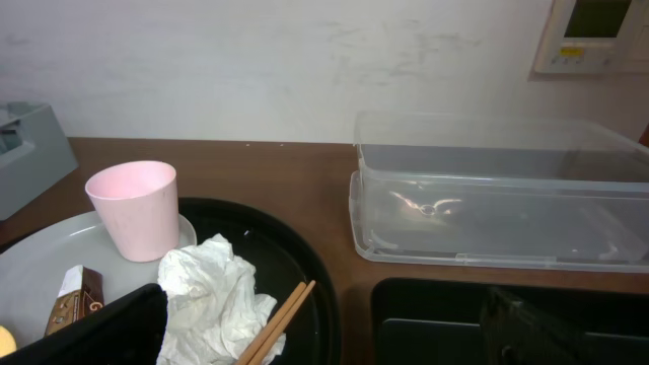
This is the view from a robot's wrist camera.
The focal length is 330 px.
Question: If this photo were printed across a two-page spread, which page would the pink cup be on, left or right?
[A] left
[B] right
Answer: [A] left

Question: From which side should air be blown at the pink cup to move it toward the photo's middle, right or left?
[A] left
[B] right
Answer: [A] left

